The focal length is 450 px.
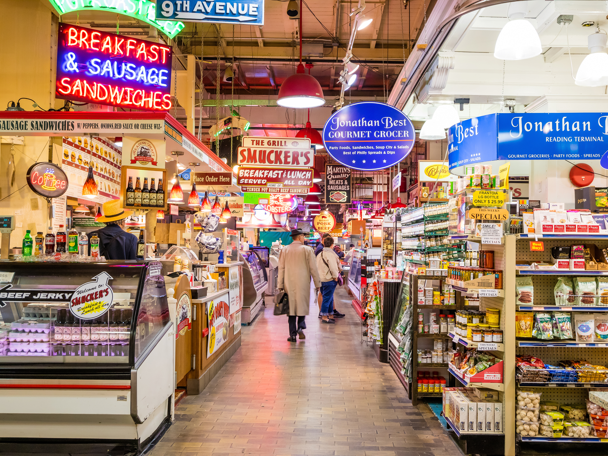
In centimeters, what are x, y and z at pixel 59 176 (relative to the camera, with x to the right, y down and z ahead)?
(-357, -75, 667)

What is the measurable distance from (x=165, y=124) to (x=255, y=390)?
3415mm

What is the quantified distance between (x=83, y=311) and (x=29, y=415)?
91 centimetres

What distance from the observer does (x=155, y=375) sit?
4069 millimetres

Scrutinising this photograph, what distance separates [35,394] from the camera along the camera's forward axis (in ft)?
11.9

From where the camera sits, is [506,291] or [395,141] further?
[395,141]

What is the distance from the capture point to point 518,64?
23.1 ft

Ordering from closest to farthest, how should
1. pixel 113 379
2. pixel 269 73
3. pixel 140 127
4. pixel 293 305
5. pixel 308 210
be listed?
1. pixel 113 379
2. pixel 140 127
3. pixel 293 305
4. pixel 269 73
5. pixel 308 210

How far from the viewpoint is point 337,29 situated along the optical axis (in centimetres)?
929

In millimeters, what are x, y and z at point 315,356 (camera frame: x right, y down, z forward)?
(191, 2056, 7189)

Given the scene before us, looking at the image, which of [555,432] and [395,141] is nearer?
[555,432]

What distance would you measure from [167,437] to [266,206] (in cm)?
1017

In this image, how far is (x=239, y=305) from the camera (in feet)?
26.6

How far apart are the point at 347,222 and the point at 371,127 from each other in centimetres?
1766

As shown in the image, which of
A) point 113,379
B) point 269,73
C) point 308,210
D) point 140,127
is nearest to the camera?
point 113,379

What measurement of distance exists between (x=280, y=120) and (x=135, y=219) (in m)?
5.00

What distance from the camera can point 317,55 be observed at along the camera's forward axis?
998cm

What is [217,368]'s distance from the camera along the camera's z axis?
20.5 ft

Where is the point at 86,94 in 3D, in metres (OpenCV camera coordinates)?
(-2.65, -1.63, 5.55)

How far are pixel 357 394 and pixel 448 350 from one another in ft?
3.94

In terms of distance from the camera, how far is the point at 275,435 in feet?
13.8

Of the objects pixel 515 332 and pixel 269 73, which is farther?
pixel 269 73

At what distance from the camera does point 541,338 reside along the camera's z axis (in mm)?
3969
